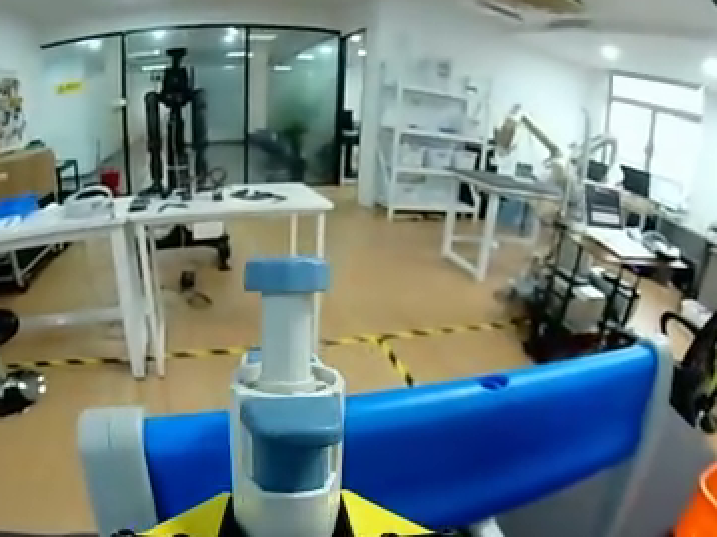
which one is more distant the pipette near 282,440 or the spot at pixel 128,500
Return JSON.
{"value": "spot at pixel 128,500"}
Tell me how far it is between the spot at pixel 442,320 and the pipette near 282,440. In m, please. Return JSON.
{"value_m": 2.48}
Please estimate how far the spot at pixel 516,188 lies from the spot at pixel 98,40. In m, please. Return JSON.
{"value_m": 5.07}
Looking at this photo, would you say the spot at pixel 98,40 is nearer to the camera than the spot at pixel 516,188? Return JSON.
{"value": false}
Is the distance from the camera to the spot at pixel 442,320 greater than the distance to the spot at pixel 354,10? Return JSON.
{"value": false}
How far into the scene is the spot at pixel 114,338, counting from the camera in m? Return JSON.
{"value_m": 1.92}
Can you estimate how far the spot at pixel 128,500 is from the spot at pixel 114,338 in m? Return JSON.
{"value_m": 2.18}
